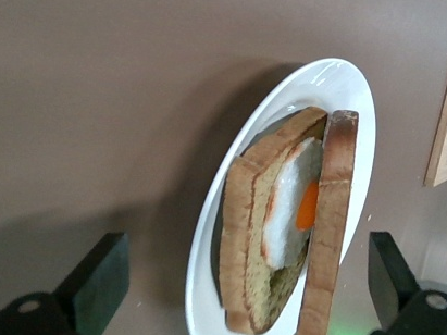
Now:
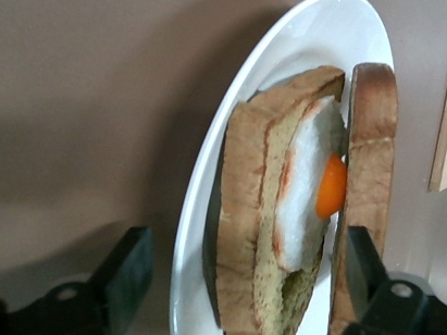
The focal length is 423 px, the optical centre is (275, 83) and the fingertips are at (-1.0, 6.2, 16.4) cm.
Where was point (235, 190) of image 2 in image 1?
[232, 218]
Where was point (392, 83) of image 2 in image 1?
[353, 137]
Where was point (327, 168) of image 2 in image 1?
[306, 194]
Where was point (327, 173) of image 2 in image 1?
[306, 198]
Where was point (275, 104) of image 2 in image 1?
[263, 156]
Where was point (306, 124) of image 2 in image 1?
[287, 166]
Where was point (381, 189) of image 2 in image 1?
[338, 218]
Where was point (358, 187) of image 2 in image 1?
[322, 216]
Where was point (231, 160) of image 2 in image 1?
[229, 197]
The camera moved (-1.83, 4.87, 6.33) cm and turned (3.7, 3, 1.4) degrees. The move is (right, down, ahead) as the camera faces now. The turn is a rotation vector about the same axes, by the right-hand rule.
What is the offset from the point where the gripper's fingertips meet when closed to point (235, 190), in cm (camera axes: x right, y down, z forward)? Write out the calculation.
Match in image 1: (232, 218)
Lens distortion: small
With the camera's turn undone = (232, 218) rotated by (-3.7, -3, -1.4) degrees = (212, 251)
Shift in y = 251 - 190 = 61 px
Pixels from centre = 251 - 83 = 168 px
Depth = (focal length * move down - pixels from centre * move ahead) / shift = (423 * 4.87 - 168 * 6.33) / 61 = (2060.01 - 1063.44) / 61 = 996.57 / 61 = 16.3 cm
Right of the camera = (x - centre x) * depth / focal length = (235 - 275) * 16.3 / 423 = -1.5 cm
Down from the camera = (y - centre y) * depth / focal length = (190 - 83) * 16.3 / 423 = 4.1 cm
From the fingertips = (right, down, depth) - fingertips = (-1.5, 4.1, 16.3) - (-1.0, 6.2, 16.4) = (-0.5, -2.1, -0.1) cm
Is that point where the fingertips would close? no
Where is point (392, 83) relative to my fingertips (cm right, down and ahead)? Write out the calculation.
Match in image 1: (353, 137)
Lens distortion: small
With the camera's turn undone = (353, 137) rotated by (-3.7, -3, -1.4) degrees = (333, 163)
Shift in y = 163 - 83 = 80 px
Pixels from centre = 163 - 83 = 80 px
Depth = (focal length * move down - pixels from centre * move ahead) / shift = (423 * 4.87 - 80 * 6.33) / 80 = (2060.01 - 506.4) / 80 = 1553.61 / 80 = 19.4 cm
Right of the camera = (x - centre x) * depth / focal length = (392 - 275) * 19.4 / 423 = 5.4 cm
Down from the camera = (y - centre y) * depth / focal length = (83 - 83) * 19.4 / 423 = 0.0 cm
From the fingertips = (right, down, depth) - fingertips = (5.4, 0.0, 19.4) - (-1.0, 6.2, 16.4) = (6.4, -6.2, 3.0) cm
Is that point where the fingertips would close? no
